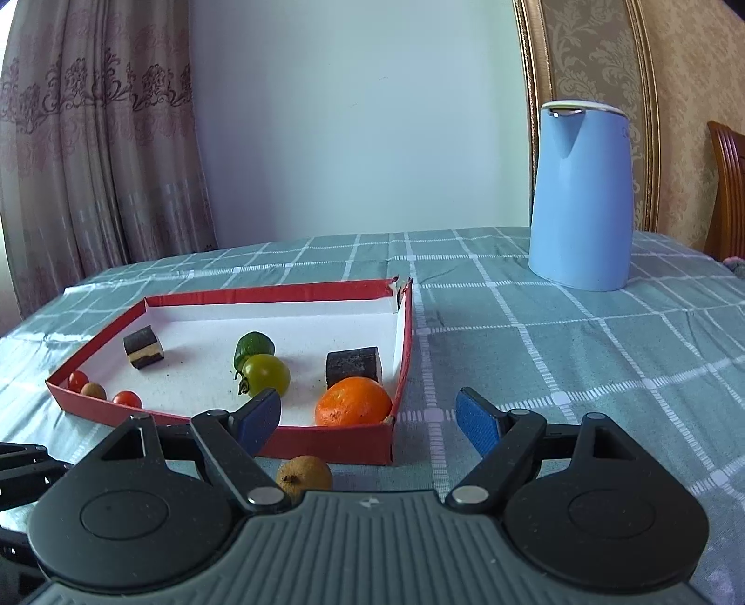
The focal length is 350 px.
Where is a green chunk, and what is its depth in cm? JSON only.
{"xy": [254, 346], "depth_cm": 26.4}
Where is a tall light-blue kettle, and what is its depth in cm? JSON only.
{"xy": [582, 196], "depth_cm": 33.8}
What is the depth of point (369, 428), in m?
0.173
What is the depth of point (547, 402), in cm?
21.2
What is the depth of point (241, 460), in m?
0.067
